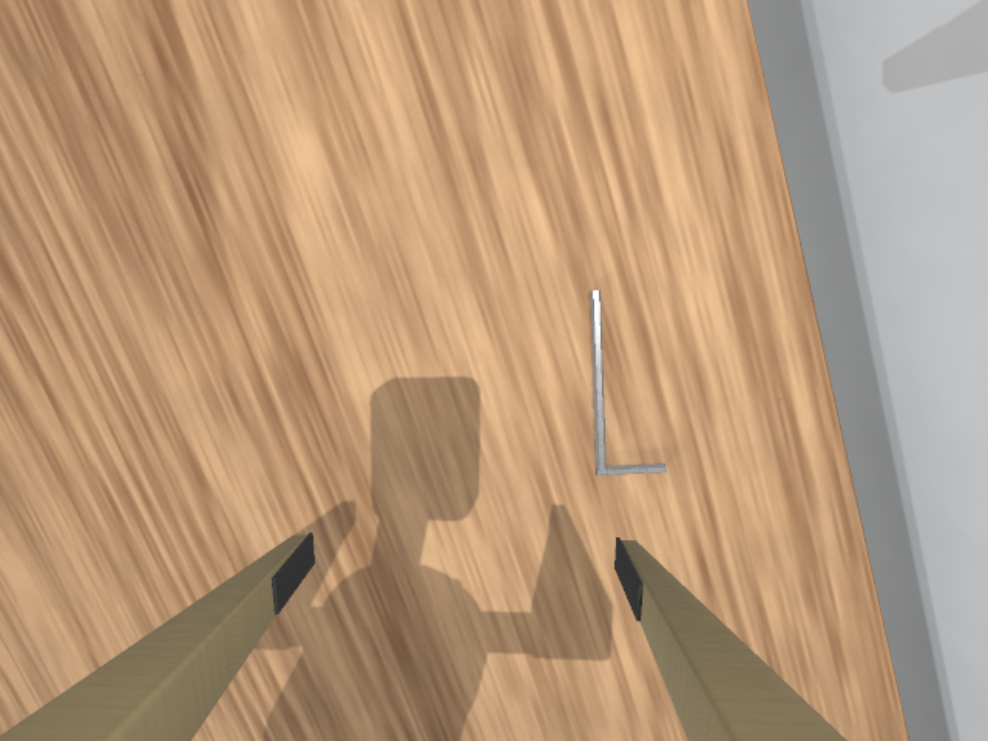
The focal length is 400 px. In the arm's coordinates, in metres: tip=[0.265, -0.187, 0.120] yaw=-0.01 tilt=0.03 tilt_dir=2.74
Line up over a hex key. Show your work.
Hex key: at (599, 402)
Where the gripper would land: (485, 446)
Gap right in the image ≈ 0.052 m
Gap up in the image ≈ 0.024 m
Image right, in the arm's axes = (cos(yaw), sin(yaw)) = (cos(-0.01), sin(-0.01)) = (1.000, -0.010)
Image up, in the arm's axes = (-sin(yaw), cos(yaw)) = (0.010, 1.000)
Move = gap right · image right + gap up · image up = 0.052 · (1.000, -0.010) + 0.024 · (0.010, 1.000) = (0.052, 0.023) m
Goal = tip + move = (0.265, -0.187) + (0.052, 0.023) = (0.317, -0.164) m
Length of the move = √(0.052² + 0.023²) = 0.057 m
Already lined up (within 0.02 m)? 0.057 ≥ 0.02, so no
